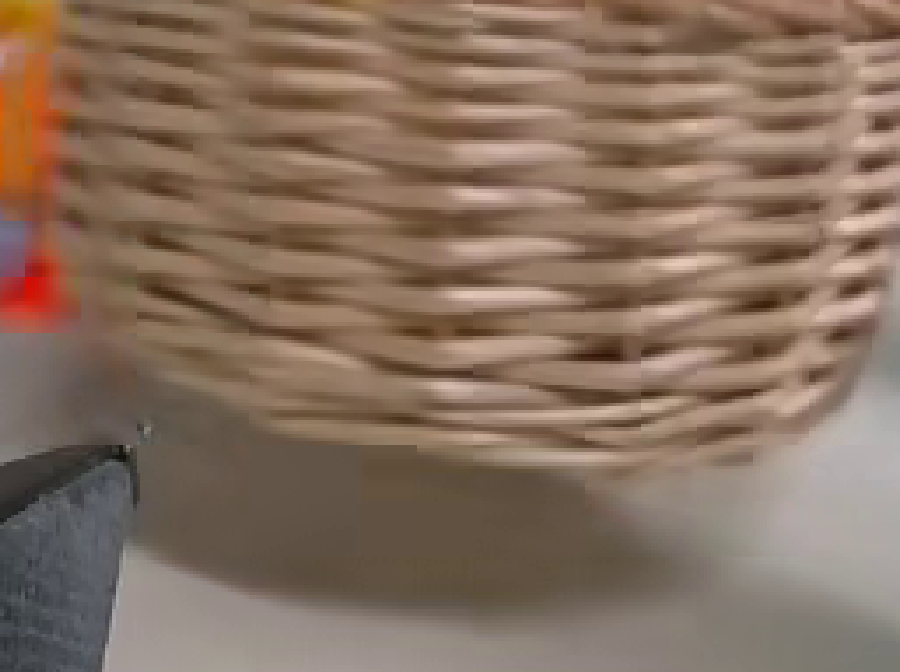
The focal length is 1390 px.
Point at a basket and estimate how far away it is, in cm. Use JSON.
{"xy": [453, 187], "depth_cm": 24.3}
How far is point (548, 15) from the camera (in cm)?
23.4
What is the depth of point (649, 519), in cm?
35.2
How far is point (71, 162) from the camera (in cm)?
28.7
